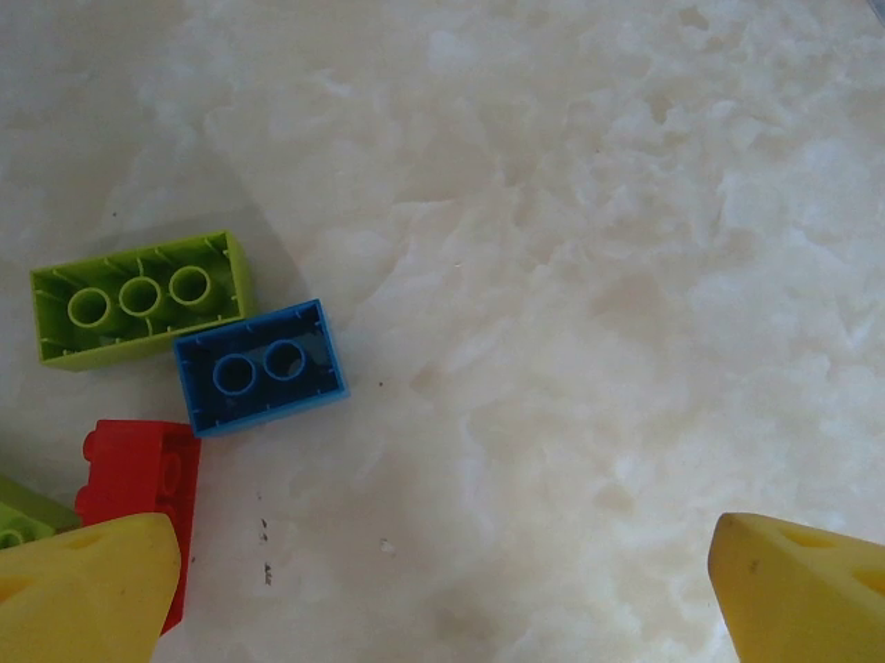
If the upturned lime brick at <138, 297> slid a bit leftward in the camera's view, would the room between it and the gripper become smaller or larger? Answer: Larger
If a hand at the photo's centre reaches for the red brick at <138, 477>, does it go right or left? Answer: Left
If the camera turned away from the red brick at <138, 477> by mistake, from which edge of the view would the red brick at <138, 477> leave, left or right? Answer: Left
